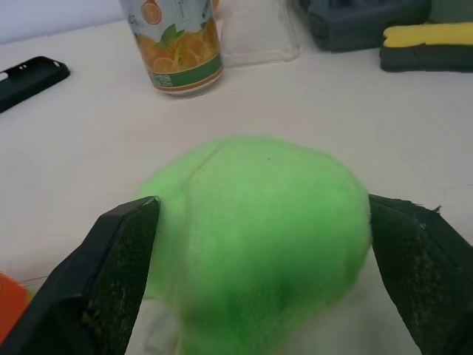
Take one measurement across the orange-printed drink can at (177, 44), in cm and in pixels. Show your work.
Actual span ~ 6.5 cm
Edge pixels: (138, 48), (218, 41)
Span in the image = sqrt((218 - 138)**2 + (48 - 41)**2) = 80 px
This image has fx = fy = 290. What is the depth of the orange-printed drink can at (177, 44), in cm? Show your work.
Distance = focal length * actual span / span in the image = 290 * 6.5 / 80 = 23.6 cm
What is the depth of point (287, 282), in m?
0.081
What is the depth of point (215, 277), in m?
0.080
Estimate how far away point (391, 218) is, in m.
0.081
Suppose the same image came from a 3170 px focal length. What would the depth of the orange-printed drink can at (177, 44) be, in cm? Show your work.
Distance = focal length * actual span / span in the image = 3170 * 6.5 / 80 = 257.6 cm
